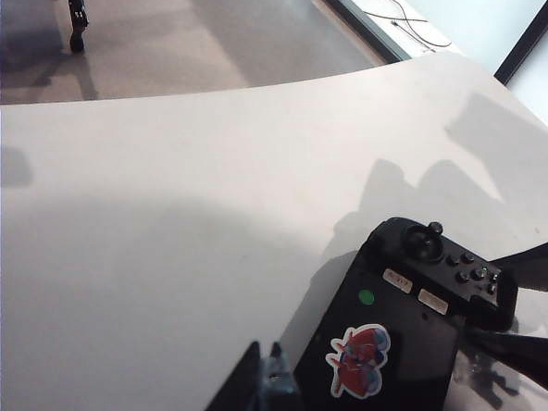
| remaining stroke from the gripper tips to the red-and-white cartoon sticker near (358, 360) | 3.8 in |
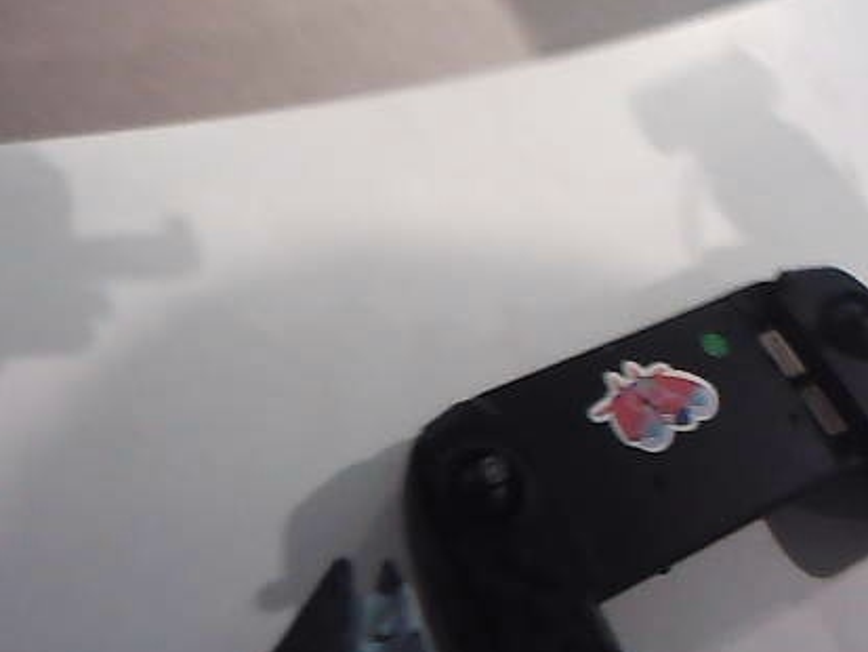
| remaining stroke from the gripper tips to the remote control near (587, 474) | 7.5 in |
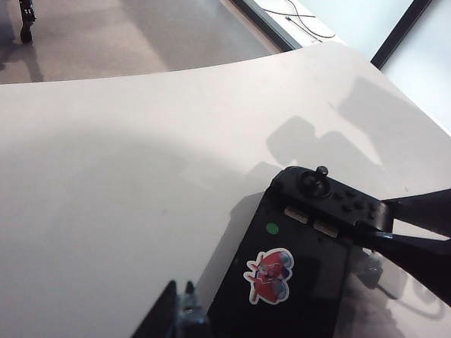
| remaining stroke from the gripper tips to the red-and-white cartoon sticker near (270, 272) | 4.6 in |
